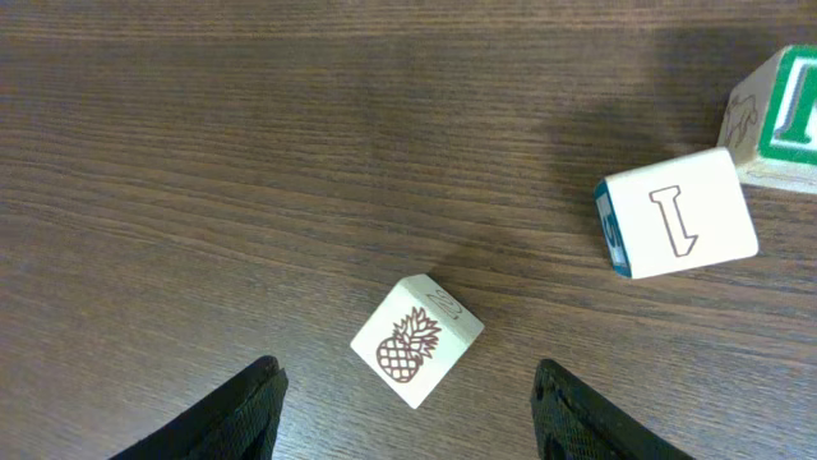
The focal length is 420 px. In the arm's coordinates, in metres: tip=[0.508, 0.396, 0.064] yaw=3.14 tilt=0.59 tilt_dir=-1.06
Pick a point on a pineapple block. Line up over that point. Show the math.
Pineapple block: at (421, 330)
Spot straight below the gripper: (441, 349)
Gap right in the image: about -0.006 m
Gap up in the image: about 0.005 m
Image right, in the arm's axes = (cos(yaw), sin(yaw)) = (cos(3.14), sin(3.14)) = (-1.000, 0.002)
Image up, in the arm's axes = (-sin(yaw), cos(yaw)) = (-0.002, -1.000)
Move = gap right * image right + gap up * image up = -0.006 * (-1.000, 0.002) + 0.005 * (-0.002, -1.000) = (0.006, -0.005) m
Target = tip + move = (0.508, 0.396) + (0.006, -0.005) = (0.514, 0.391) m
Distance to move = sqrt(0.006^2 + (-0.005)^2) = 0.008 m
Lined up to begin with (within 0.02 m)? 0.008 < 0.02, so yes
